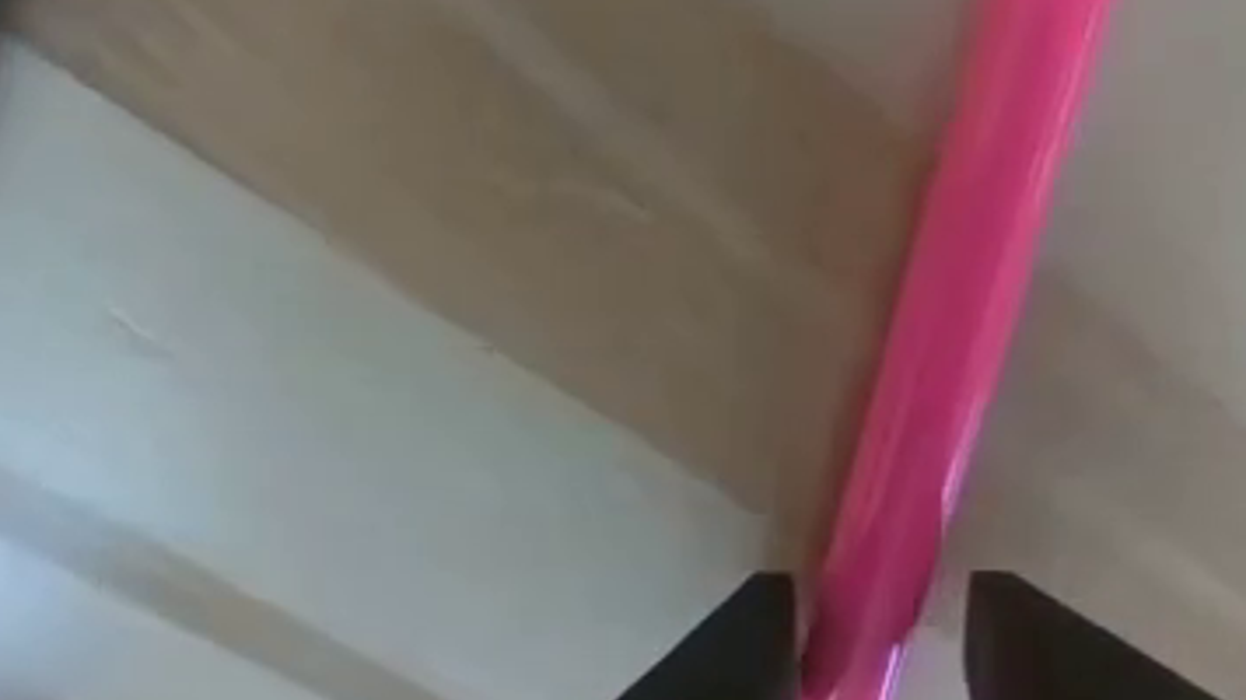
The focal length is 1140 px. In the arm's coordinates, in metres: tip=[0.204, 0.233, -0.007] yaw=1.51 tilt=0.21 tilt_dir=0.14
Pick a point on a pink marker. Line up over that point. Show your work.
Pink marker: pixel (922, 362)
Spot straight below the gripper: (886, 611)
Offset right in the picture ≈ 0.002 m
Offset up in the picture ≈ 0.026 m
Picture right, in the arm's axes = (cos(yaw), sin(yaw)) = (cos(1.51), sin(1.51)) = (0.061, 0.998)
Picture up, in the arm's axes = (-sin(yaw), cos(yaw)) = (-0.998, 0.061)
Move = offset right × picture right + offset up × picture up = 0.002 × (0.061, 0.998) + 0.026 × (-0.998, 0.061) = (-0.026, 0.004) m
New position = tip + move = (0.204, 0.233) + (-0.026, 0.004) = (0.178, 0.237) m
Length of the move = √((-0.026)² + 0.004²) = 0.026 m
Lined up before the move (within 0.02 m)? 0.026 ≥ 0.02, so no
